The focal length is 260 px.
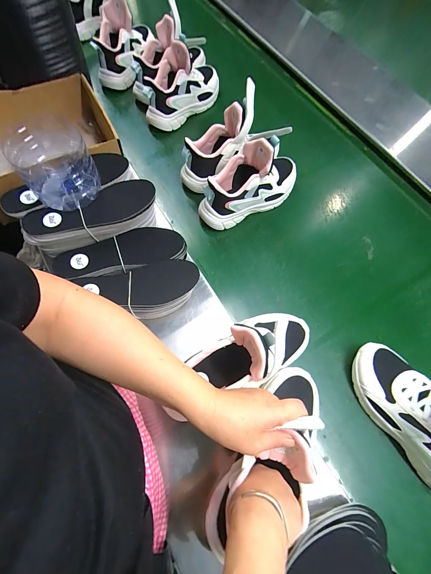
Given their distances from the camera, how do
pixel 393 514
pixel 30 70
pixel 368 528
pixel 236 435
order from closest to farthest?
1. pixel 236 435
2. pixel 368 528
3. pixel 393 514
4. pixel 30 70

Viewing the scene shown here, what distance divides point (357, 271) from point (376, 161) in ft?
1.099

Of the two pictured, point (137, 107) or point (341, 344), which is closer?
point (341, 344)

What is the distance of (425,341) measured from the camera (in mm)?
485

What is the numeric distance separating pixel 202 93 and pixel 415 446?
832mm

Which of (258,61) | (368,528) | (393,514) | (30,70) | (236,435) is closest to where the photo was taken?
(236,435)

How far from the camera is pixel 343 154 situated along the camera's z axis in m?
0.649

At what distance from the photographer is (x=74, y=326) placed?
0.776 feet

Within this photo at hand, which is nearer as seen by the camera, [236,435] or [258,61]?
[236,435]

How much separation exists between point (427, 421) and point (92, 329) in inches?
18.04

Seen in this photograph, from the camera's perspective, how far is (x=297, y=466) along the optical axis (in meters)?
0.289

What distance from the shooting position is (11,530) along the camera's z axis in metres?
0.127

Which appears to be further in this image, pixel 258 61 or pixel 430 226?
pixel 258 61

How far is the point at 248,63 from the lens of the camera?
0.769 meters

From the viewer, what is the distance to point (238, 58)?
2.594 ft

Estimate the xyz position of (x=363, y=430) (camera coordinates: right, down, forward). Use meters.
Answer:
(0.243, 0.236, 0.425)

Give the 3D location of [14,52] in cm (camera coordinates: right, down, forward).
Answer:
(-38.9, -45.5, 50.3)

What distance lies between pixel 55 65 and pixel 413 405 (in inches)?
34.70

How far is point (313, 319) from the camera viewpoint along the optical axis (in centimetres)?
49.2

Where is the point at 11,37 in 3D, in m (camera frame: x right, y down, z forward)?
(-0.383, -0.468, 0.486)

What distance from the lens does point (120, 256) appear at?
17.25 inches

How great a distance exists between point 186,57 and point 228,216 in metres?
0.393

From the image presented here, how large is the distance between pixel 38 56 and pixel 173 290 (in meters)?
0.537
